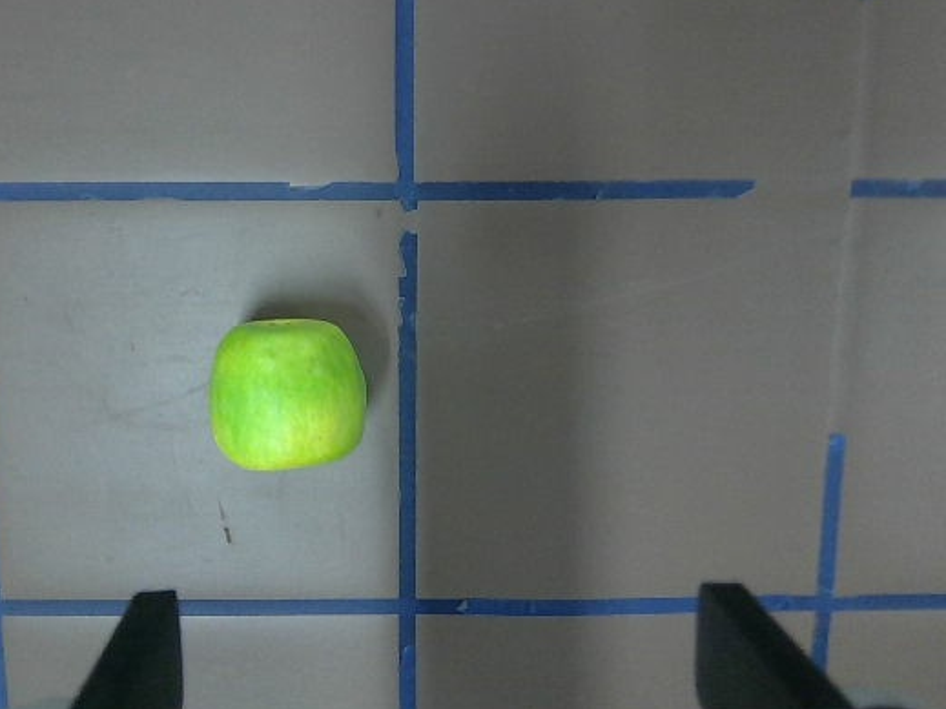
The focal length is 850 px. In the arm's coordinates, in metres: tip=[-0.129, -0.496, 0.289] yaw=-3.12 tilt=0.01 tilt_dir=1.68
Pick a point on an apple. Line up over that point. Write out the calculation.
Apple: pixel (287, 389)
Where the gripper would land: (393, 334)
Offset right in the picture ≈ -0.052 m
Offset up in the picture ≈ -0.014 m
Picture right, in the arm's axes = (cos(yaw), sin(yaw)) = (cos(-3.12), sin(-3.12)) = (-1.000, -0.022)
Picture up, in the arm's axes = (-sin(yaw), cos(yaw)) = (0.022, -1.000)
Move = offset right × picture right + offset up × picture up = -0.052 × (-1.000, -0.022) + (-0.014) × (0.022, -1.000) = (0.052, 0.015) m
New position = tip + move = (-0.129, -0.496) + (0.052, 0.015) = (-0.077, -0.481) m
Distance to move = √(0.052² + 0.015²) = 0.054 m
Lined up already (within 0.02 m)? 0.054 ≥ 0.02, so no
